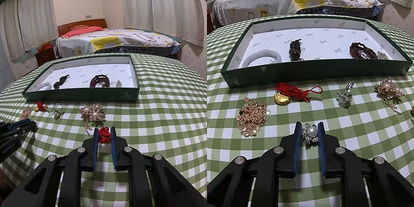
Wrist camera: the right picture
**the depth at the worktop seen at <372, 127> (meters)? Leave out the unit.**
0.143

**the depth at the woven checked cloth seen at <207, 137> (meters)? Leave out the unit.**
0.122

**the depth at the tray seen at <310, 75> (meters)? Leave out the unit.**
0.176

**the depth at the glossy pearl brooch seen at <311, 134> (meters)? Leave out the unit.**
0.127

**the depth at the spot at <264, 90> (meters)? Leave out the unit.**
0.172

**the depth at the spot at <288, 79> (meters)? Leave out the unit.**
0.177

